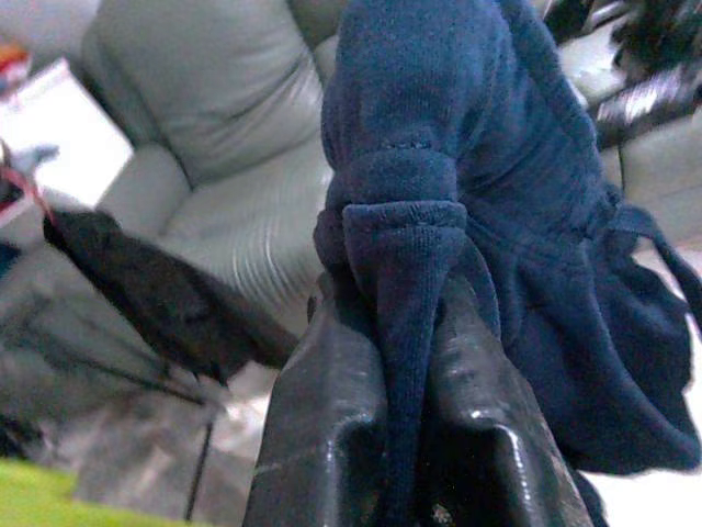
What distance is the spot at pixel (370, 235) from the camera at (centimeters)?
About 6.9 cm.

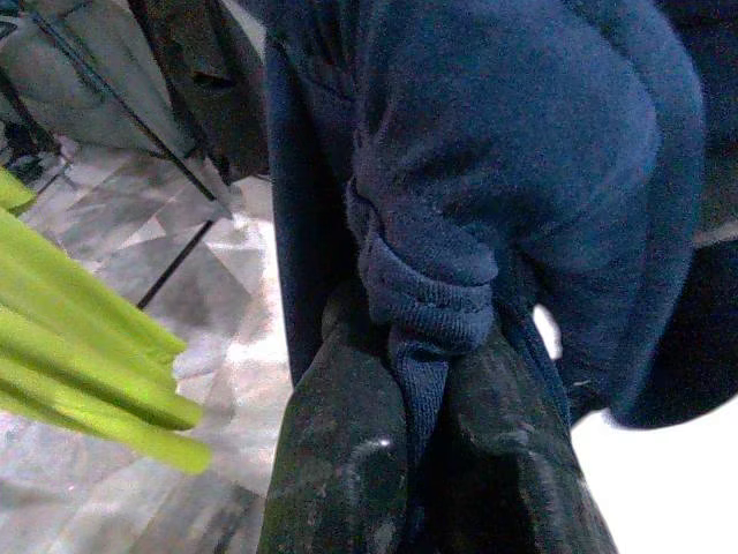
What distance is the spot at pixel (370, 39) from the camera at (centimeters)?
About 6.3 cm.

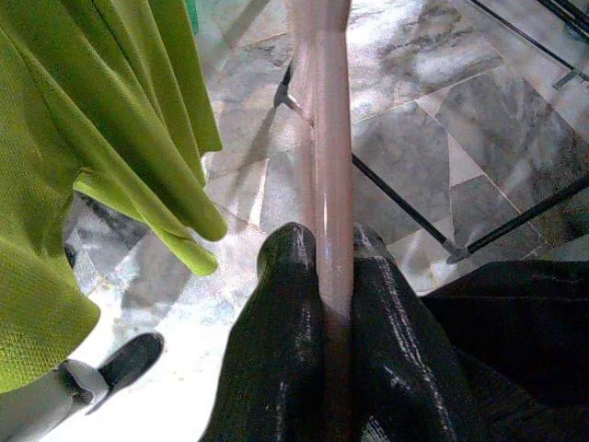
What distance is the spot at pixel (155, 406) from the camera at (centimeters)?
About 66.7 cm.

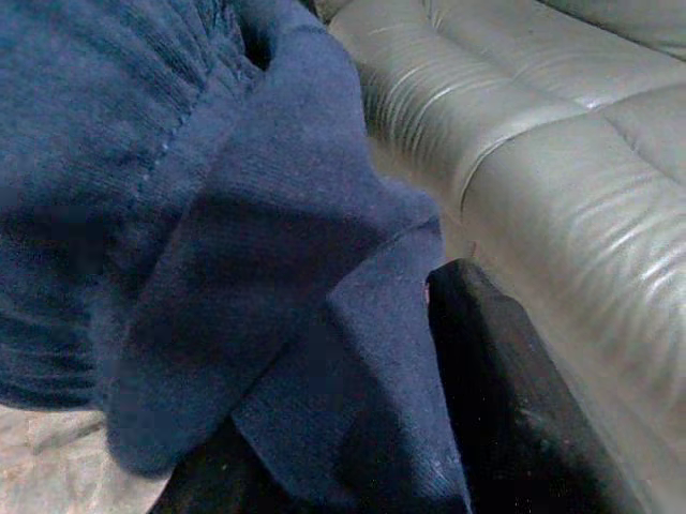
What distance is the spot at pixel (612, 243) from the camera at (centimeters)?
About 52.2 cm.

